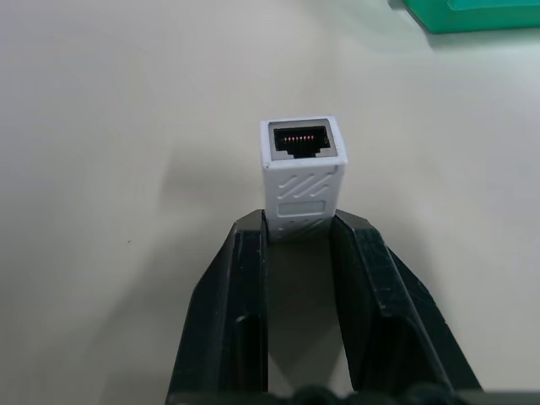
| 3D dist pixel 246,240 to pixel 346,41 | 6 inches |
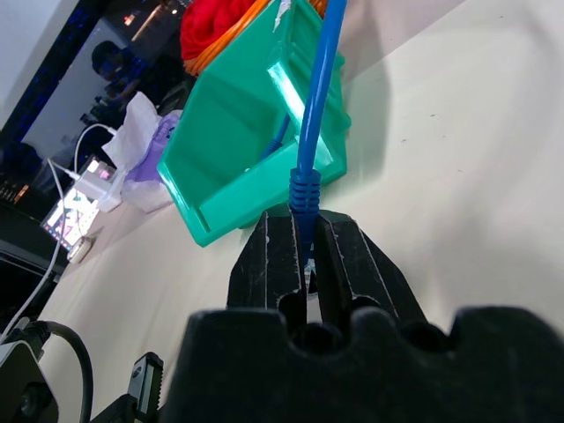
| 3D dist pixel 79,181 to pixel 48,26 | 15 inches |
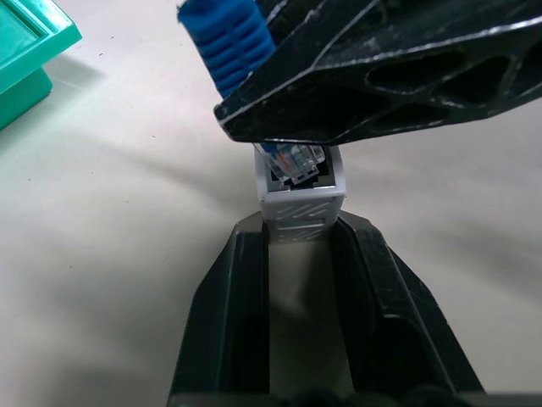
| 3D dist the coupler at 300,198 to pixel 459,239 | 2 inches |
